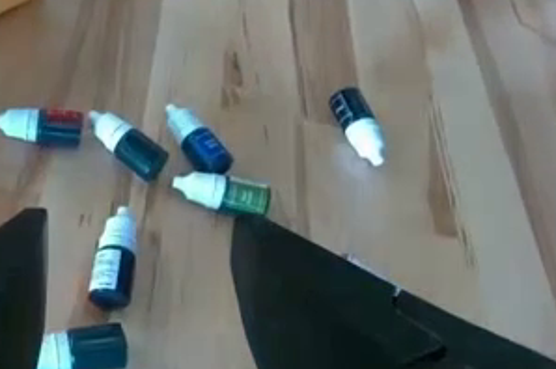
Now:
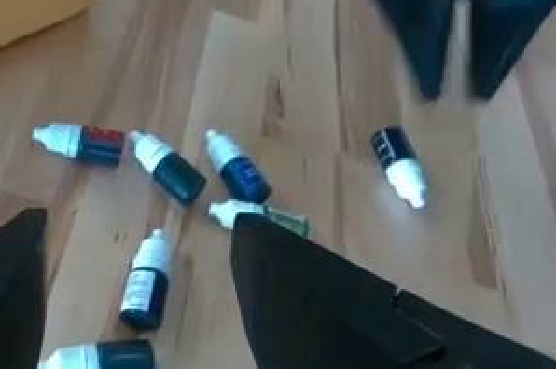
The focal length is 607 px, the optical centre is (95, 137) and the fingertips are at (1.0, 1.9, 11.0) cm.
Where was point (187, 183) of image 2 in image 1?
[149, 159]
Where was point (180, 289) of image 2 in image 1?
[148, 266]
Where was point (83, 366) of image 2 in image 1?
[54, 354]
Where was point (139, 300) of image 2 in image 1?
[106, 280]
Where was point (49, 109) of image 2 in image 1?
[6, 95]
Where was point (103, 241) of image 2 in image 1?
[68, 223]
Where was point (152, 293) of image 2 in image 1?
[119, 271]
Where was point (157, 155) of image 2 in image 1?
[117, 133]
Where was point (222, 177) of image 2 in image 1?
[184, 150]
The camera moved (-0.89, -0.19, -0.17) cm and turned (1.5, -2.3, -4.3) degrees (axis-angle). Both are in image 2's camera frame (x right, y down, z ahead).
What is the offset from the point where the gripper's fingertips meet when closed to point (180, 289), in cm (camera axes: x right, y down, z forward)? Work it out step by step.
Match in image 1: (148, 266)
Lens distortion: small
Without the rotation = (148, 266) rotated by (-1.5, 2.3, 4.3) degrees = (162, 288)
Parallax in x = 162 - 180 = -18 px
Pixels from centre = 162 - 95 = 67 px
Depth = (focal length * move right - pixels from centre * move ahead) / parallax = (607 * (-0.89) - 67 * (-0.17)) / (-18) = (-540.23 - (-11.39)) / (-18) = -528.84 / (-18) = 29.4 cm
Right of the camera = (x - centre x) * depth / focal length = (180 - 95) * 29.4 / 607 = 4.1 cm
Down from the camera = (y - centre y) * depth / focal length = (289 - 137) * 29.4 / 607 = 7.4 cm
Offset = (right, down, depth) - fingertips = (4.1, 7.4, 29.4) - (1.0, 1.9, 11.0) = (3.1, 5.5, 18.4) cm
If I closed now, would that point be between the fingertips? no
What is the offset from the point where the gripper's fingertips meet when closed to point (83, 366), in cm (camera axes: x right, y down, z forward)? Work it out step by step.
Match in image 1: (54, 354)
Lens distortion: small
Without the rotation = (54, 354) rotated by (-1.5, 2.3, 4.3) degrees = (61, 369)
Parallax in x = 61 - 83 = -22 px
Pixels from centre = 61 - 95 = -34 px
Depth = (focal length * move right - pixels from centre * move ahead) / parallax = (607 * (-0.89) - (-34) * (-0.17)) / (-22) = (-540.23 - 5.78) / (-22) = -546.01 / (-22) = 24.8 cm
Right of the camera = (x - centre x) * depth / focal length = (83 - 95) * 24.8 / 607 = -0.5 cm
Down from the camera = (y - centre y) * depth / focal length = (366 - 137) * 24.8 / 607 = 9.4 cm
Offset = (right, down, depth) - fingertips = (-0.5, 9.4, 24.8) - (1.0, 1.9, 11.0) = (-1.5, 7.5, 13.8) cm
If I closed now, would that point be between the fingertips? no
